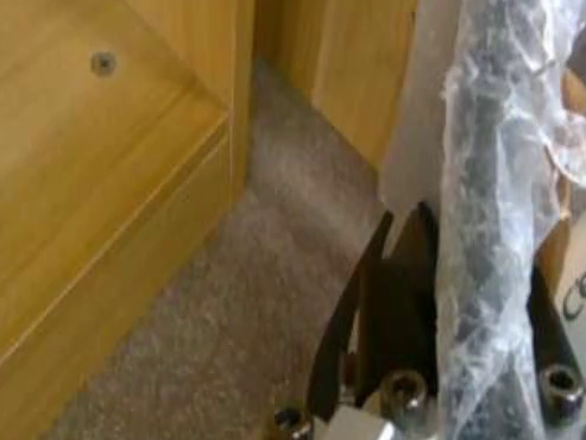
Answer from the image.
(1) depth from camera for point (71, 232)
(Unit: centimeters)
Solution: Point (71, 232) sits about 32.6 centimeters away.
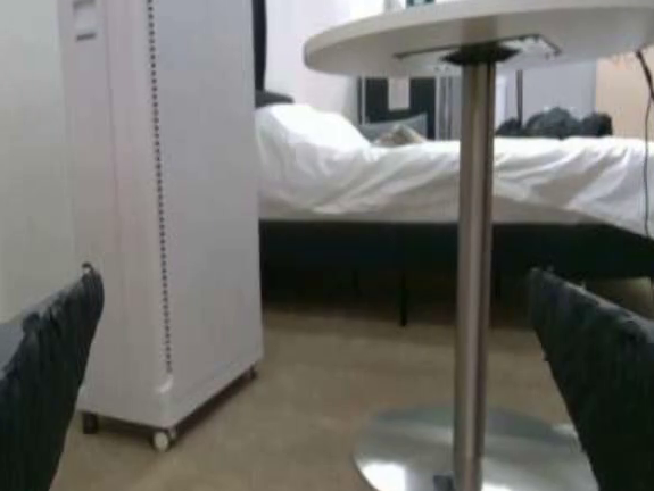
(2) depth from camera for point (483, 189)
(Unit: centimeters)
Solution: Point (483, 189) sits about 122.5 centimeters away.
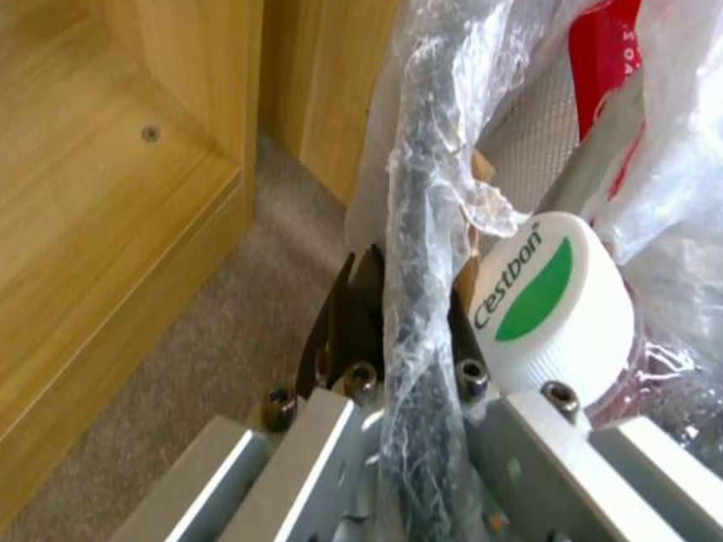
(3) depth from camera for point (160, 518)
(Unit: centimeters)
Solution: Point (160, 518) sits about 6.7 centimeters away.
